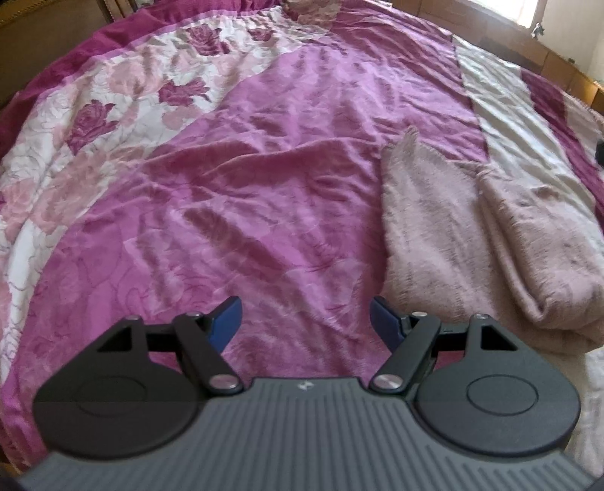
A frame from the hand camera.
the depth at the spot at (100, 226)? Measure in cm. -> 20.7 cm
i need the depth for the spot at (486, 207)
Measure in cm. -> 24.9 cm
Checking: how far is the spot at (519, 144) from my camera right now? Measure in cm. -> 40.7 cm
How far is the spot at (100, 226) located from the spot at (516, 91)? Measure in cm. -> 102.2 cm
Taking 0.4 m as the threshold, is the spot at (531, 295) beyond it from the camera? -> no
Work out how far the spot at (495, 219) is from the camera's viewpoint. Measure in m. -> 0.236 m
